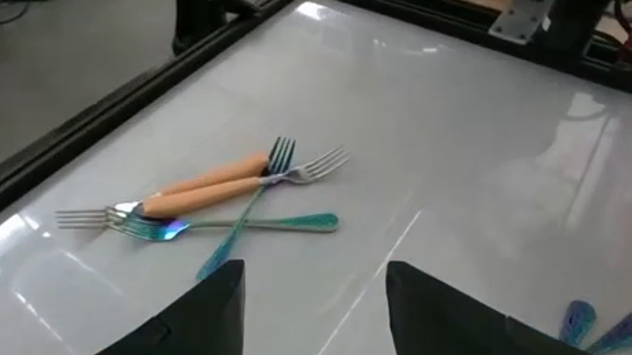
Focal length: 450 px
excess range of point column 438, row 37 relative to point column 250, row 296	278 millimetres
point column 381, row 276 depth	371 millimetres
point column 438, row 37 / point column 322, row 292 distance	422 millimetres
point column 322, row 292 compared to point column 248, row 185, nearer	point column 322, row 292
